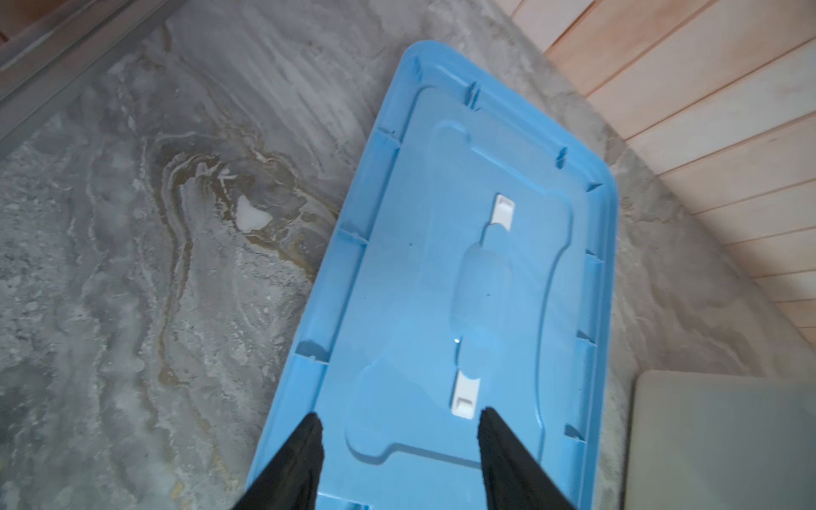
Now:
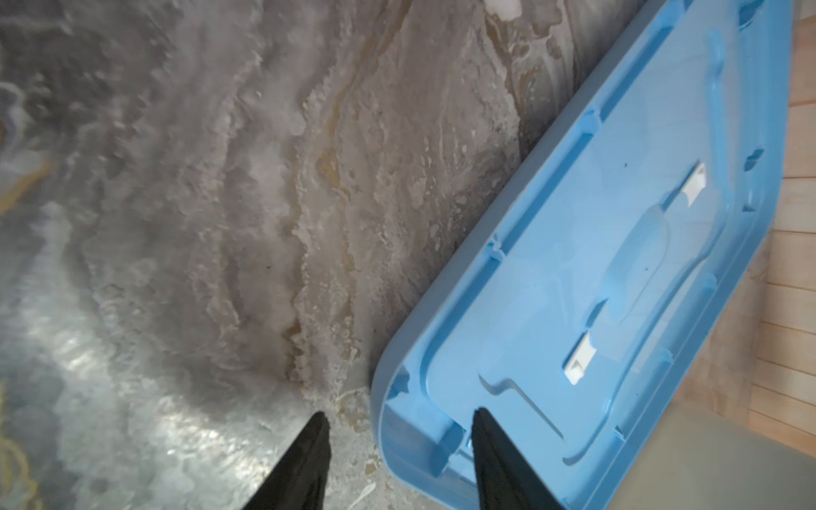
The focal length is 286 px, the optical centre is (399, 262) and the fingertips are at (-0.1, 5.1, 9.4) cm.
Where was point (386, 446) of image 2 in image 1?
out of view
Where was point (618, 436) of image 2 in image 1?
[574, 440]
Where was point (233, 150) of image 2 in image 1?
[102, 400]
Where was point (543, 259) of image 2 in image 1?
[370, 342]
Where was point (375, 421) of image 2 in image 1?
out of view
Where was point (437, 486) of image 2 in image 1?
out of view
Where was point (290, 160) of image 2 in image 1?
[140, 386]
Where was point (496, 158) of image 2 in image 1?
[296, 300]
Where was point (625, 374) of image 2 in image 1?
[537, 382]
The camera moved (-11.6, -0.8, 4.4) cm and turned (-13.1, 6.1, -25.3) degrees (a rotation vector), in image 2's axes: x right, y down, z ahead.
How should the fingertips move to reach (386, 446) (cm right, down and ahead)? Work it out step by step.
Match in image 1: out of view, so can't triangulate
Estimated depth ≈ 11.5 cm
Right of the camera ≈ -0.5 cm
Down from the camera ≈ 6.9 cm
From the fingertips = (right, down, depth) − fingertips = (-0.5, 6.9, 11.5) − (-0.1, 5.1, 9.4) = (-0.4, 1.8, 2.1) cm
Between the fingers? no
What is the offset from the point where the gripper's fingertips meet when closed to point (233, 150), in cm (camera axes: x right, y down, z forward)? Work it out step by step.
Match in image 1: (102, 400)
Lens distortion: small
With the camera's turn undone = (102, 400) rotated by (13.1, -6.1, 25.3) degrees = (22, 185)
Disparity in x = 22 − 233 = -211 px
Pixels from centre = 22 − 399 = -377 px
Depth = (focal length × move right − pixels from centre × move ahead) ÷ disparity = (286 × (-11.6) − (-377) × 4.4) ÷ (-211) = (-3317.6 − (-1658.8)) ÷ (-211) = -1658.8 ÷ (-211) = 7.9 cm
Right of the camera ≈ -4.6 cm
Down from the camera ≈ -2.9 cm
From the fingertips = (right, down, depth) − fingertips = (-4.6, -2.9, 7.9) − (-0.1, 5.1, 9.4) = (-4.5, -8.0, -1.5) cm
Between the fingers? no
